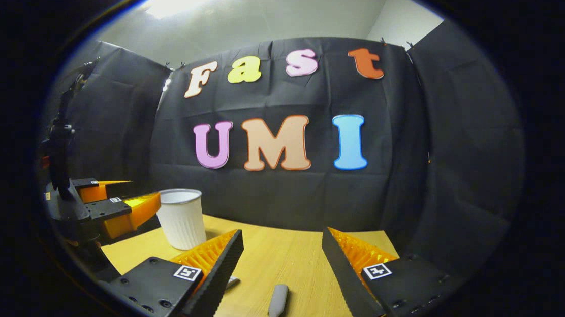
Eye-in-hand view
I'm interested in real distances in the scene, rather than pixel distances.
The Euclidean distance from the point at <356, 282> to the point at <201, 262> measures 0.09 metres.
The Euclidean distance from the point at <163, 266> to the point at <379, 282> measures 0.11 metres.
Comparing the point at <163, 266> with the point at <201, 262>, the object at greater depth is the point at <201, 262>.
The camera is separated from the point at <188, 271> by 0.05 metres.
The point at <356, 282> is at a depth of 0.06 metres.
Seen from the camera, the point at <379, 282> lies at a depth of 0.05 metres.
